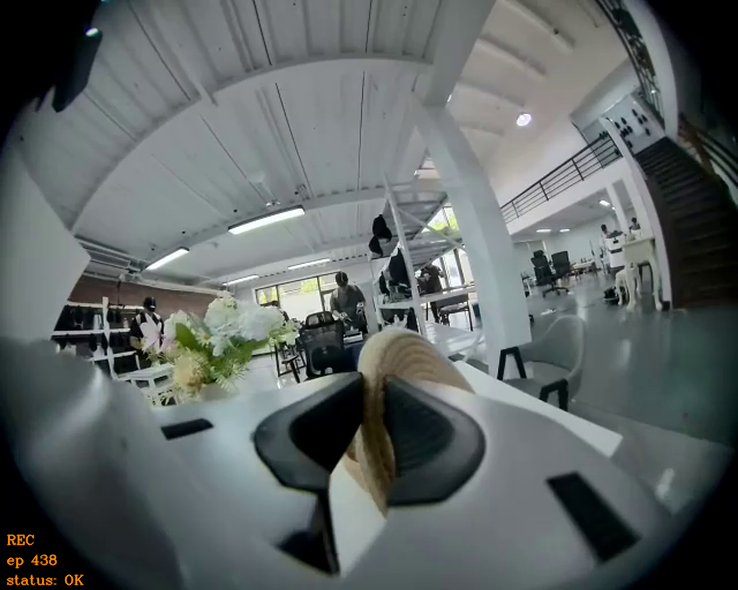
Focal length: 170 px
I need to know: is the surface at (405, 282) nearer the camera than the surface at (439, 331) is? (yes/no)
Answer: yes
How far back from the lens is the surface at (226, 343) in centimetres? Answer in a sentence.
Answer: The distance between the lens and the surface at (226, 343) is 19 centimeters.
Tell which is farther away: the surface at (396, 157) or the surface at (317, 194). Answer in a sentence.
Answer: Checking the surface at (396, 157) against the surface at (317, 194), the farther from the camera turns out to be the surface at (317, 194).
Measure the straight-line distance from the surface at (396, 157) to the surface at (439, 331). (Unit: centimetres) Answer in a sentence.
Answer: The distance from the surface at (396, 157) to the surface at (439, 331) is 225 centimeters.
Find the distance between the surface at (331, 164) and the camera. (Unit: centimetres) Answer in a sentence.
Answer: The surface at (331, 164) is at a depth of 193 centimeters.
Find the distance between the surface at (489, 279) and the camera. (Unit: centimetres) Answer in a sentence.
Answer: In this image, the depth of the surface at (489, 279) is roughly 97 centimeters.
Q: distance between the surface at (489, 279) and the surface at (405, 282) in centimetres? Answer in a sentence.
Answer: distance from the surface at (489, 279) to the surface at (405, 282) is roughly 55 centimeters
